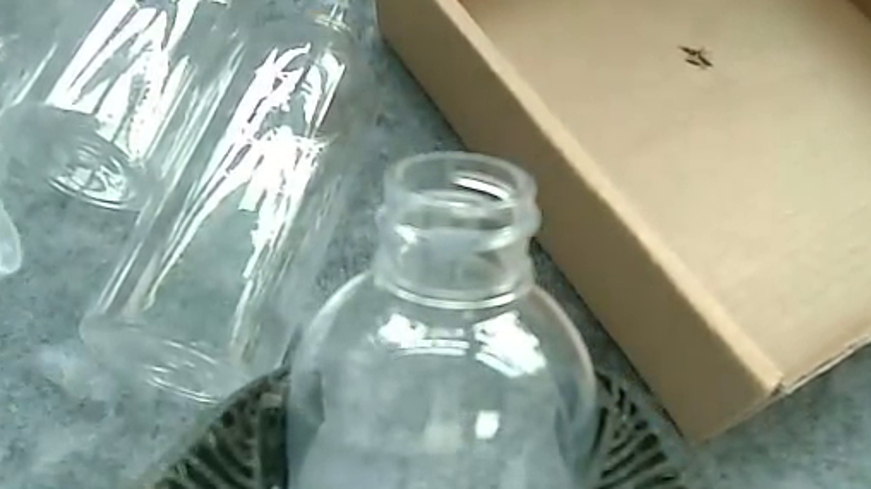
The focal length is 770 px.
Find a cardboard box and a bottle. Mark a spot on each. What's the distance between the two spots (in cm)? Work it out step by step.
Cardboard box: pixel (695, 21), depth ≈ 25.1 cm
Bottle: pixel (443, 390), depth ≈ 10.5 cm
Offset across the image ≈ 12.3 cm
Depth offset = 25.1 - 10.5 = 14.6 cm
Straight-line distance = √(offset across the image² + depth offset²) = √(12.3² + 14.6²) = 19.1 cm
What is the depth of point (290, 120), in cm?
22.3
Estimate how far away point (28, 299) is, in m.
0.193
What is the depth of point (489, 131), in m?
0.204
